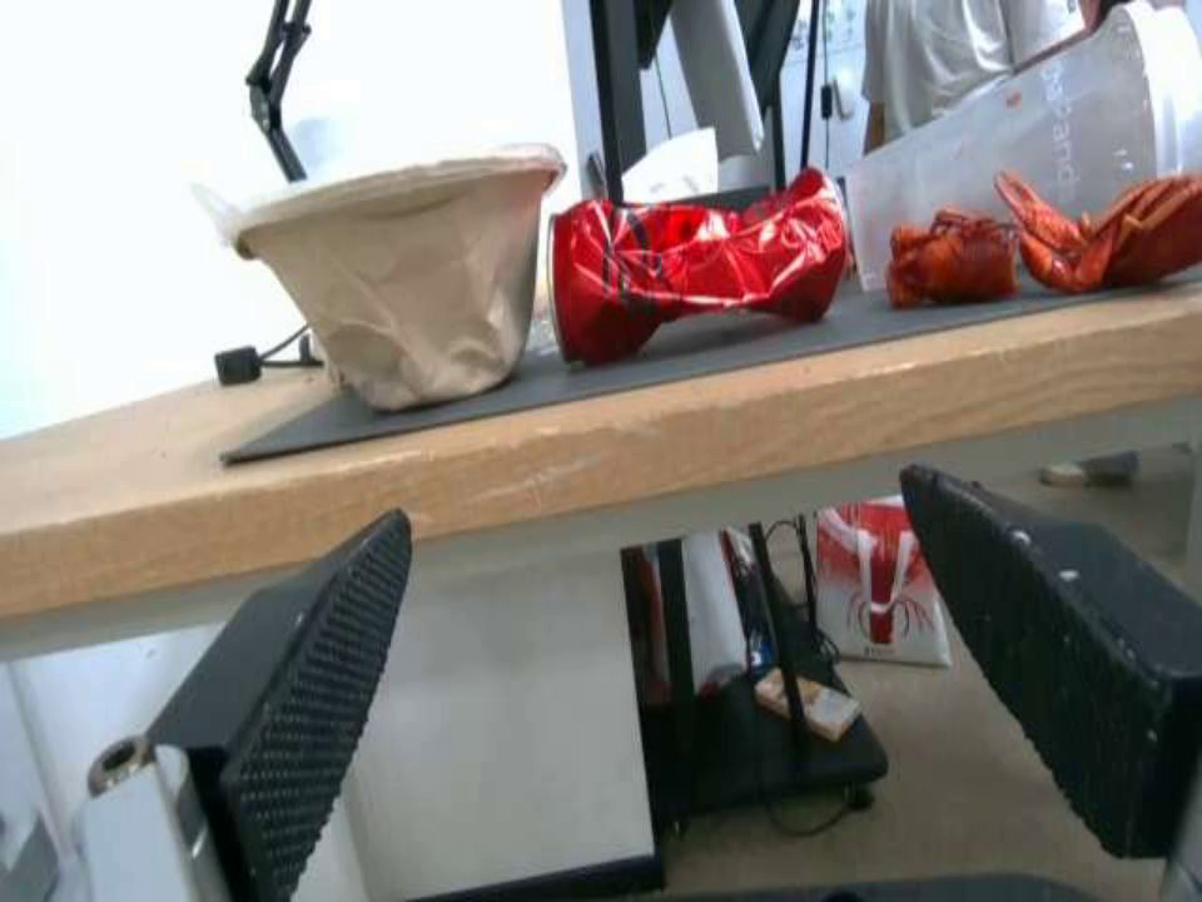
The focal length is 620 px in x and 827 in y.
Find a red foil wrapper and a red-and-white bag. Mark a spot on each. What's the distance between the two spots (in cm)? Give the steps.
Red foil wrapper: pixel (631, 267), depth ≈ 26.7 cm
Red-and-white bag: pixel (878, 596), depth ≈ 137.2 cm
Difference across the image ≈ 66.7 cm
Depth difference = 137.2 - 26.7 = 110.5 cm
Distance = √(difference across the image² + depth difference²) = √(66.7² + 110.5²) = 129.1 cm
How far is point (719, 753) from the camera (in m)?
1.137
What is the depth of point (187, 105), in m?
0.787
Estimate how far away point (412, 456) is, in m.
0.196
